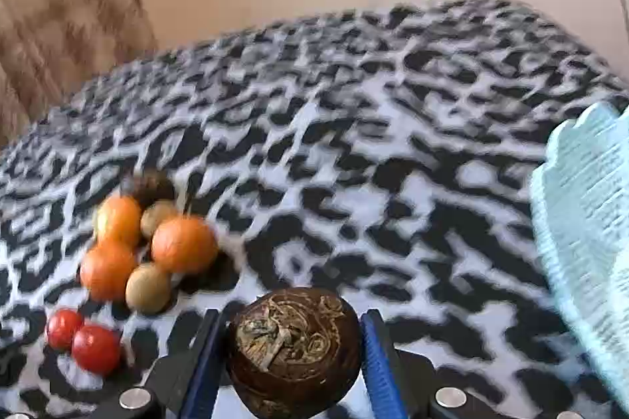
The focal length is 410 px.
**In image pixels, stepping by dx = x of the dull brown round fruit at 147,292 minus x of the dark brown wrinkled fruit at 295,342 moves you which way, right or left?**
left

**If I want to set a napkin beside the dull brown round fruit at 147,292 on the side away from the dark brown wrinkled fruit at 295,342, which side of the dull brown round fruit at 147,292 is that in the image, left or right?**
left

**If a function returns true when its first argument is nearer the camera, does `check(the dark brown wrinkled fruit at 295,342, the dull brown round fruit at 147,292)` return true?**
yes

